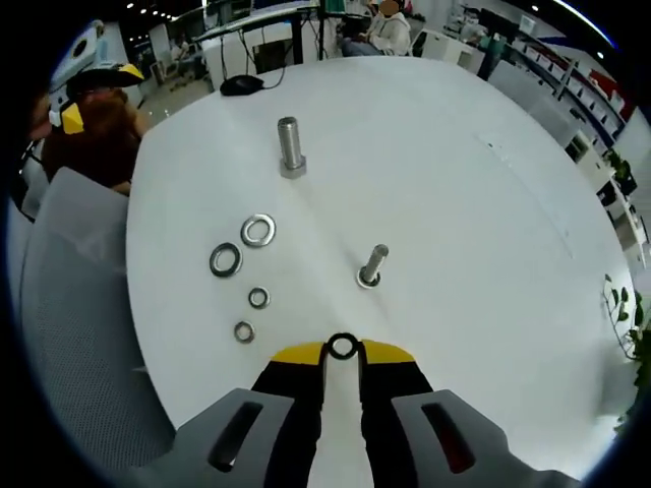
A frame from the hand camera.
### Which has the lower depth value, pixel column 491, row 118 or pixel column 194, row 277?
Pixel column 194, row 277.

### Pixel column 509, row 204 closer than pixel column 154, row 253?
No.

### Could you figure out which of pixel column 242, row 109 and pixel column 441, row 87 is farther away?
Pixel column 441, row 87.

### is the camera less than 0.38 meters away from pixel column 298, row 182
Yes.

